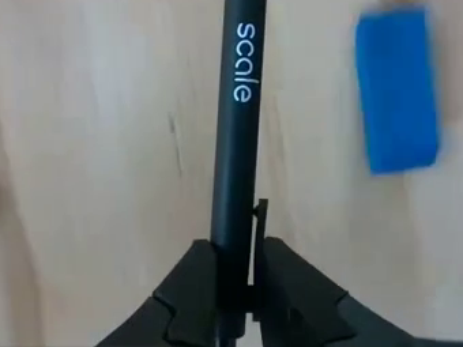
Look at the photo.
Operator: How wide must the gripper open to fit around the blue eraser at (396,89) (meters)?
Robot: 0.025 meters.
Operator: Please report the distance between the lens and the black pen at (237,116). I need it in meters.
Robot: 0.093 meters.
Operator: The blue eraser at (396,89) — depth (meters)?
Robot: 0.137 meters.
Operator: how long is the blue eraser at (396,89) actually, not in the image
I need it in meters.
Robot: 0.051 meters.
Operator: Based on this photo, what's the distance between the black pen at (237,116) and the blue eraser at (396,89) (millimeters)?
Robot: 71 millimeters.
